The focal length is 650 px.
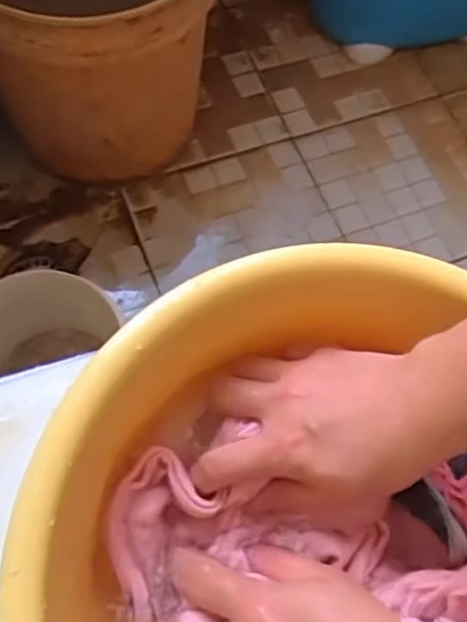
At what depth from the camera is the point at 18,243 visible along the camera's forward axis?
0.968 meters

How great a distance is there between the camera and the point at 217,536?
392 mm

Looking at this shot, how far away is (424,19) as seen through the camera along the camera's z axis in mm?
1081

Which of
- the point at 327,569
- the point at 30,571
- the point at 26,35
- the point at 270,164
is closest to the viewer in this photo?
the point at 30,571

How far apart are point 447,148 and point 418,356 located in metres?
0.867

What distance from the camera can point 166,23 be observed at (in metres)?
0.716

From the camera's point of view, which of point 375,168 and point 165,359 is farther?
point 375,168

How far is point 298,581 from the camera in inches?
13.91

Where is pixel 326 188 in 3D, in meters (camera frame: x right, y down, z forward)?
(0.152, -0.202, 1.046)

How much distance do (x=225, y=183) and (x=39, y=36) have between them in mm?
406

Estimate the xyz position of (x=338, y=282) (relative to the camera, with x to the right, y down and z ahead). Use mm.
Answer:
(63, -17, 386)

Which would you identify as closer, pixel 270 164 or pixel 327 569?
pixel 327 569

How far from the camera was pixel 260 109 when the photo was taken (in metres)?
1.087

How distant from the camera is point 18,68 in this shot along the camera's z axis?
735 millimetres

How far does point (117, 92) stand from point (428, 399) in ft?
1.975

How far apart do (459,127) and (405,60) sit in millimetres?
161

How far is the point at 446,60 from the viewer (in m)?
1.175

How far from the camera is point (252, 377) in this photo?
1.320ft

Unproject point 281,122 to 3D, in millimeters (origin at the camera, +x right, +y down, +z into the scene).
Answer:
(82, -322, 1083)

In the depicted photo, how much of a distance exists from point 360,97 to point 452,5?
21.6 centimetres

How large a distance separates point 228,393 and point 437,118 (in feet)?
2.970

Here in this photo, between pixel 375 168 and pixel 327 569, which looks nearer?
pixel 327 569

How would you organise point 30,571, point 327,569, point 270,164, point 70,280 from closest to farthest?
point 30,571 < point 327,569 < point 70,280 < point 270,164
